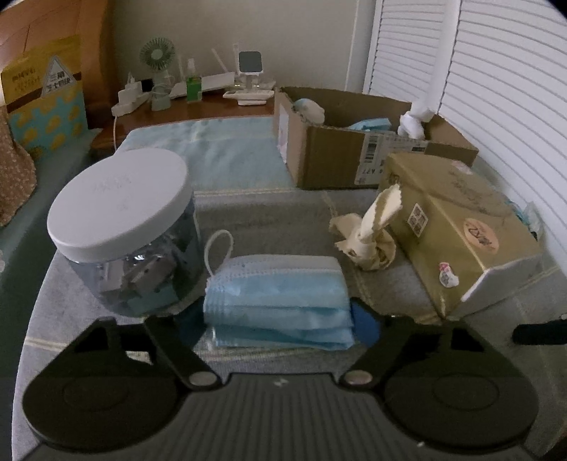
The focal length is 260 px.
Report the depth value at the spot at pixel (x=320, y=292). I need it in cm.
Around 13.1 cm
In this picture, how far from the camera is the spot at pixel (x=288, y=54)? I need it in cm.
Around 74.9 cm
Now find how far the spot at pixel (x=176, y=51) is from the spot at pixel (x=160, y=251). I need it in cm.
Around 87.9 cm
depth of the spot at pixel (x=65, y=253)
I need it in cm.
Around 10.6 cm
